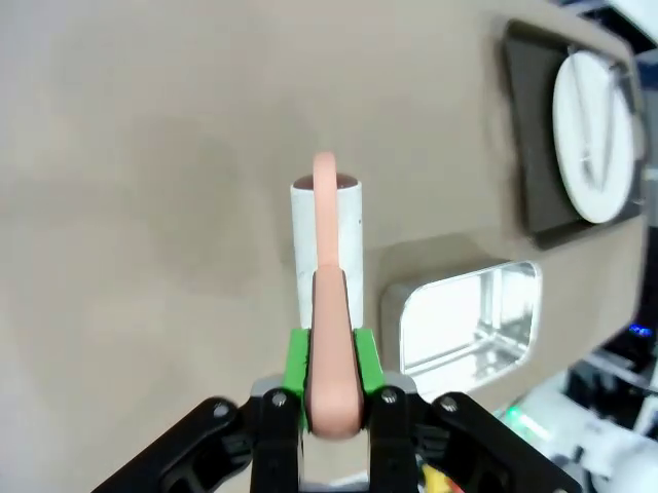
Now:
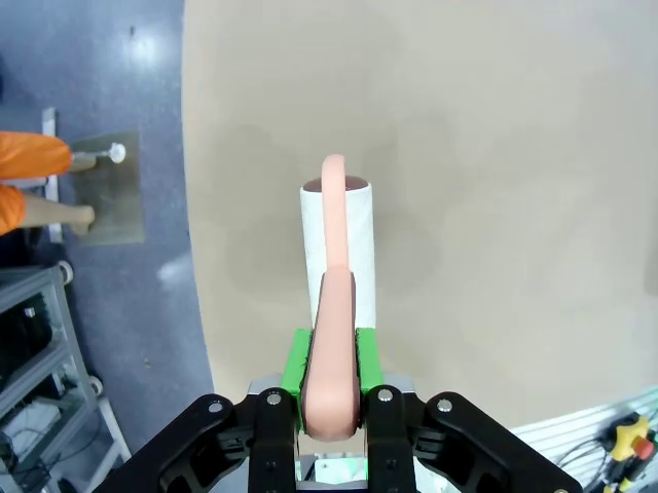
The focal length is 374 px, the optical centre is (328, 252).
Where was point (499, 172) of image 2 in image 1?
[81, 299]
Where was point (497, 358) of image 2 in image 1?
hidden
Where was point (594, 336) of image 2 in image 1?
hidden
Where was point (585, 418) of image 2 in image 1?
hidden
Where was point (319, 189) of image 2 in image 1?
moved
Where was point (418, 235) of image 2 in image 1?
[32, 366]
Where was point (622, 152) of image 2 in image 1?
[252, 235]
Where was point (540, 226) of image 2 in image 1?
[144, 343]
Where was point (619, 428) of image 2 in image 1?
[427, 467]
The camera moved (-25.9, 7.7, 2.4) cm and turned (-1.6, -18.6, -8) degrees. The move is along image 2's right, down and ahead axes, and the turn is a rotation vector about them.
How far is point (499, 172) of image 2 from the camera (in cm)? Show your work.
In image 1: (81, 299)
Lens distortion: too large to triangulate
Depth ~ 29.1 cm
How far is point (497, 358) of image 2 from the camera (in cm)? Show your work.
In image 1: hidden, so can't triangulate
Depth ~ 33.0 cm
